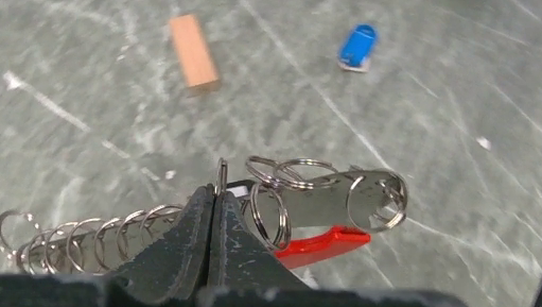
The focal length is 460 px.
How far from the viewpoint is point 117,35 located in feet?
1.30

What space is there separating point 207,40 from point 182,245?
32.9cm

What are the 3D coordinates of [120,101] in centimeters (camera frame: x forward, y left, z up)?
(36.7, 12.4, 4.3)

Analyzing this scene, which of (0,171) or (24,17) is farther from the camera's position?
(24,17)

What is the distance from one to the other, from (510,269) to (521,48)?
0.665 feet

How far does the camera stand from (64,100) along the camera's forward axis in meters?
0.36

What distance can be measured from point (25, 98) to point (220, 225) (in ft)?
1.06

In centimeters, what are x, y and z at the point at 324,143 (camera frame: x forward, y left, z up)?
(36.1, -4.0, 0.7)

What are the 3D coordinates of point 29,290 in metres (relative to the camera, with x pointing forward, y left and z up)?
(0.033, 0.018, -0.010)

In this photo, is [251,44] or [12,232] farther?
[251,44]

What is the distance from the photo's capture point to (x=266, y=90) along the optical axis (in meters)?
0.38

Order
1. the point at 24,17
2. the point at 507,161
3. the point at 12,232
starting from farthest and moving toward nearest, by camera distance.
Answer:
the point at 24,17 > the point at 507,161 > the point at 12,232

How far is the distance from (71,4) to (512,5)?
0.41 metres

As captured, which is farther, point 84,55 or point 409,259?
point 84,55

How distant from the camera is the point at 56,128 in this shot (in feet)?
1.16

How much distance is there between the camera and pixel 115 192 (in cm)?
33.1

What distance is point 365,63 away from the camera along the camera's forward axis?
1.308 feet

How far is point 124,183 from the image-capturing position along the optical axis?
0.34 meters

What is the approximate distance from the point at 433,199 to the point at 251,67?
0.18 m

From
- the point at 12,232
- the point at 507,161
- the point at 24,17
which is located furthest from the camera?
the point at 24,17

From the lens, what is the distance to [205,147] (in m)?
0.35

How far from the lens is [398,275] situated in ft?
1.04

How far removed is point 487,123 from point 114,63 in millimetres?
313
